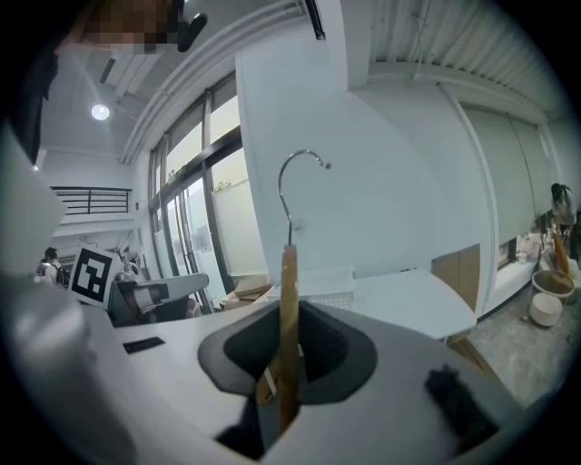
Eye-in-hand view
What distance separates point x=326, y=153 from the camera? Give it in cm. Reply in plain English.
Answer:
Depth: 104.5 cm.
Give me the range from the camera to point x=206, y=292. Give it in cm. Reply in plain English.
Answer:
Looks like 207.0 cm.
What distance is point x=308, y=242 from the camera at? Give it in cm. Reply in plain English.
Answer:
115.5 cm from the camera.
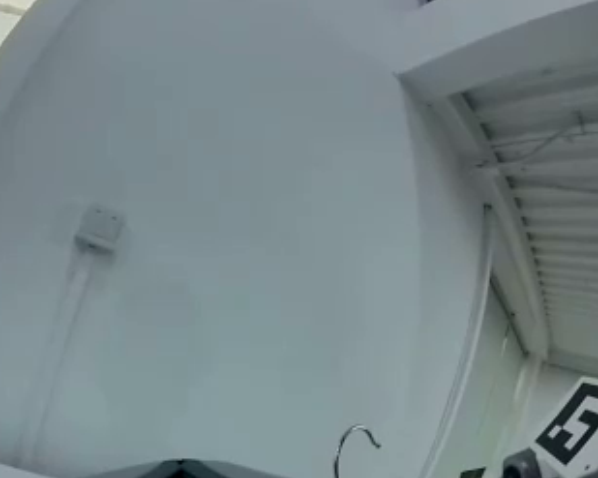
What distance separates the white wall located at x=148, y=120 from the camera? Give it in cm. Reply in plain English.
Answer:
Depth: 60.9 cm.
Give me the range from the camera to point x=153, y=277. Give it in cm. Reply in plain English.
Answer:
Looks like 56.6 cm.
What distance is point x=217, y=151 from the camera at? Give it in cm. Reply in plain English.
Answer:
71.6 cm from the camera.
